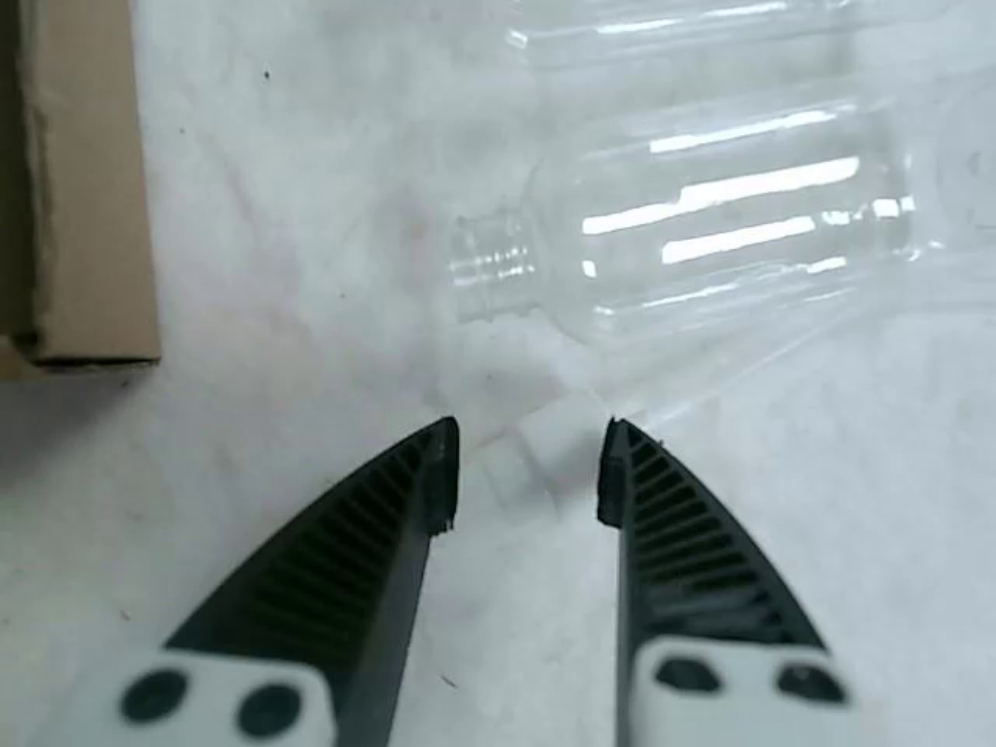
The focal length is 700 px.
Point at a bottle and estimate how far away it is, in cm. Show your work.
Location: (732, 213)
Edge pixels: (710, 106), (749, 323)
Span in the image = √((749 − 710)² + (323 − 106)²) = 220 px
Actual span ≈ 5.1 cm
Distance from the camera = focal length × actual span / span in the image = 700 × 5.1 / 220 = 16.2 cm
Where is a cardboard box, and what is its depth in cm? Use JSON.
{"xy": [78, 288], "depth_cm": 10.2}
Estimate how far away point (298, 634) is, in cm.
8.6
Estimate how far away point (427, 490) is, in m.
0.12
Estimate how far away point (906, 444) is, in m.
0.17
